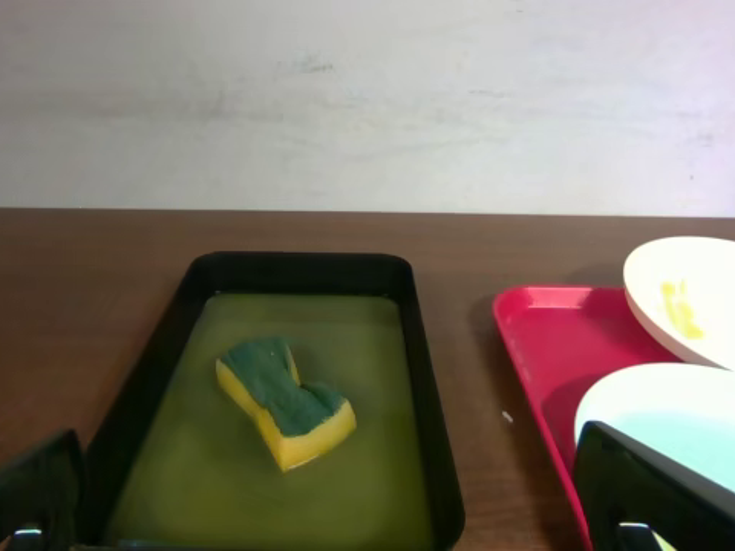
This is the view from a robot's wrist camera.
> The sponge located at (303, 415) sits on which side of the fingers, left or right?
Left.
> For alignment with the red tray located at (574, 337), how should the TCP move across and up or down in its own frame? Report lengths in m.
0.194 m to the right, then 0.148 m down.
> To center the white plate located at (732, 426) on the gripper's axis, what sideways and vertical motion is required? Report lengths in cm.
25.8 cm to the right, then 15.5 cm down.
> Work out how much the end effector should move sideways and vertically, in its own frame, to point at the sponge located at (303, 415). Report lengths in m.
0.018 m to the left, then 0.131 m down.
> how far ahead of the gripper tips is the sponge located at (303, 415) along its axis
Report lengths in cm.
About 15.7 cm.
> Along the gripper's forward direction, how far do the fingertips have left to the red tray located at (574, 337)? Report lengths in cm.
About 26.7 cm.
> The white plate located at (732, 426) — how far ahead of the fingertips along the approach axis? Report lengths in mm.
About 173 mm.
